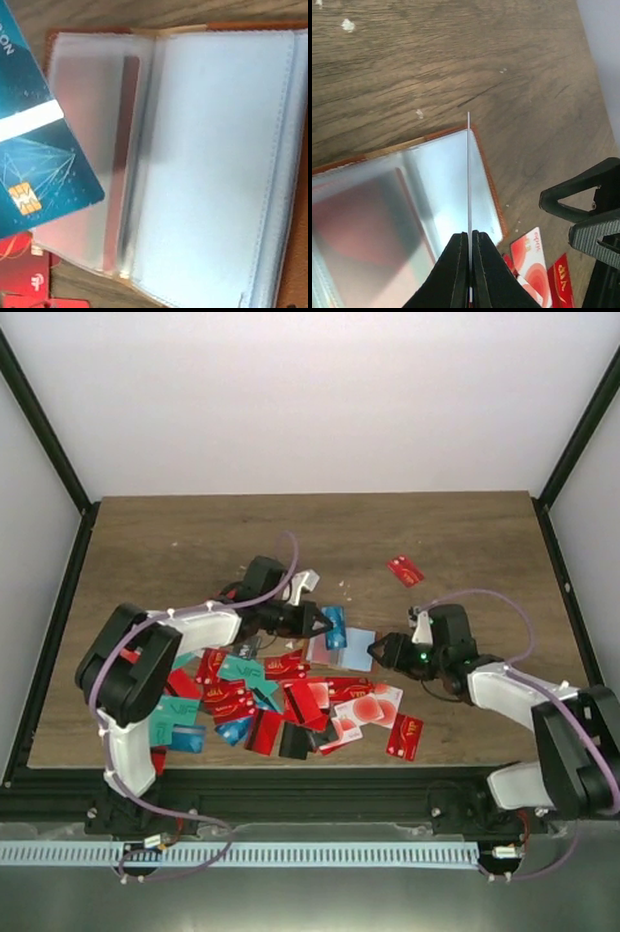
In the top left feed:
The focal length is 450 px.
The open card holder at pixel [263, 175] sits 13 centimeters from the camera.
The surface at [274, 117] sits 13 centimeters from the camera.
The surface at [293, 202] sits 13 centimeters from the camera.
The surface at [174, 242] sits 16 centimeters from the camera.
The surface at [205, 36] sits 15 centimeters from the camera.
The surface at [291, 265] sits 13 centimeters from the camera.
